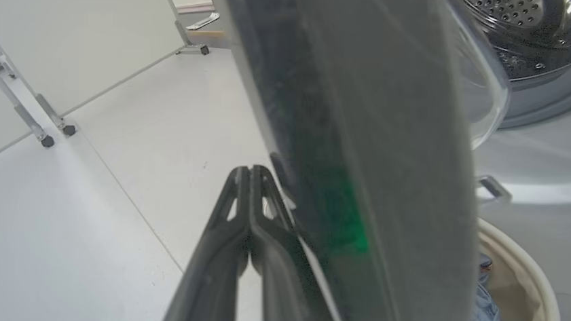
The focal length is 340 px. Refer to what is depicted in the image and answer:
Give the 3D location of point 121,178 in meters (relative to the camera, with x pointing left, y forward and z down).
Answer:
(0.611, 1.190, 0.068)

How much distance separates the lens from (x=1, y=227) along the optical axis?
1146 mm

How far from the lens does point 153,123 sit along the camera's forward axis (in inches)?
59.32

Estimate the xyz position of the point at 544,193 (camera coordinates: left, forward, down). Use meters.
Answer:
(-0.266, 0.370, 0.033)

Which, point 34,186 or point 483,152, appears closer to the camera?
point 483,152

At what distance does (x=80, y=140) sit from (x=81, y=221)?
719 mm

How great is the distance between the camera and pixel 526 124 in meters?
0.36

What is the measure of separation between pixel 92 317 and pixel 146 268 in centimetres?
15.3

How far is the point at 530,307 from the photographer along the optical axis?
37.7 centimetres

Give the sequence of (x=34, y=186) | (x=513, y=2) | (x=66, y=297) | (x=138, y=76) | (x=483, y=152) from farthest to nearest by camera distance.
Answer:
(x=138, y=76) → (x=34, y=186) → (x=66, y=297) → (x=513, y=2) → (x=483, y=152)

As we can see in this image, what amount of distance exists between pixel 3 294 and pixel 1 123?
1.10 m

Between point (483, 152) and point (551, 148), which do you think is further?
point (483, 152)

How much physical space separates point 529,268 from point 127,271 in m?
0.81

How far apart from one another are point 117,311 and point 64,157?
1.06 metres

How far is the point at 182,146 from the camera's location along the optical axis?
124.9 cm

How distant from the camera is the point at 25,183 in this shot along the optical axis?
1.38 metres

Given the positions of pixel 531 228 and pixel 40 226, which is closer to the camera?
pixel 531 228

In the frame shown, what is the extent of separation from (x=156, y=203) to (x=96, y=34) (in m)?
1.32

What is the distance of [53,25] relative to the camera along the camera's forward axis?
157.7cm

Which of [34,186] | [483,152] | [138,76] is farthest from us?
[138,76]

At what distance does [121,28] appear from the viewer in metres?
1.85

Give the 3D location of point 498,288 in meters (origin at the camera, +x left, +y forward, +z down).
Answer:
(-0.254, 0.438, 0.153)

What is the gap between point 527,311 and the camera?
385 mm
